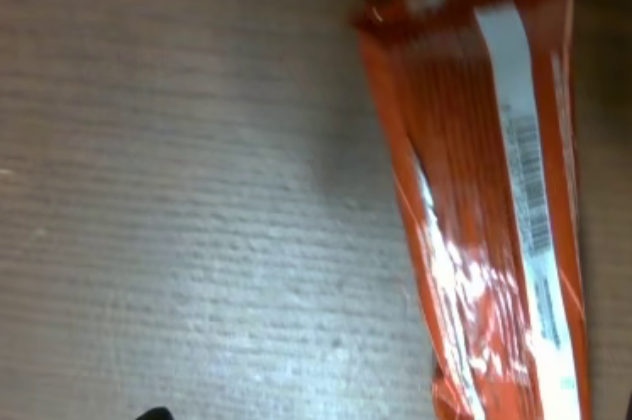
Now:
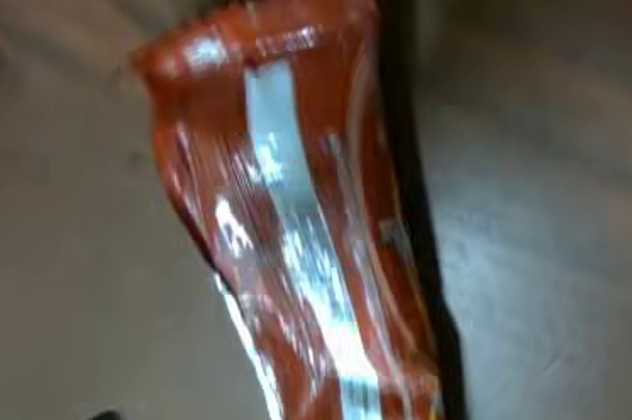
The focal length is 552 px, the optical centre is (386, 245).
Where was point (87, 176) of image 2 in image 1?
out of view
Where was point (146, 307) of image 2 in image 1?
[11, 214]
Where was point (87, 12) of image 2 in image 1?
out of view
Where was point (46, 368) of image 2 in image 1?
out of view
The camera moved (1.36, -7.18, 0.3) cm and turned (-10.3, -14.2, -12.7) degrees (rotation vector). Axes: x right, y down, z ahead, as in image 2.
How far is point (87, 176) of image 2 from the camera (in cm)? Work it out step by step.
Same point in image 1: out of view, so can't triangulate
Estimated depth ≈ 14.2 cm
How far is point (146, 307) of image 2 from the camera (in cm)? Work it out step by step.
Same point in image 1: (11, 214)
Lens distortion: small
Without the rotation = (11, 214) rotated by (10.3, 14.2, 12.7) degrees = (199, 61)
Parallax in y = 61 - 307 = -246 px
Pixels from centre = 61 - 245 = -184 px
Depth = (focal length · move down - pixels from centre · move ahead) / parallax = (552 · (-7.18) - (-184) · 0.3) / (-246) = (-3963.36 - (-55.2)) / (-246) = -3908.16 / (-246) = 15.9 cm
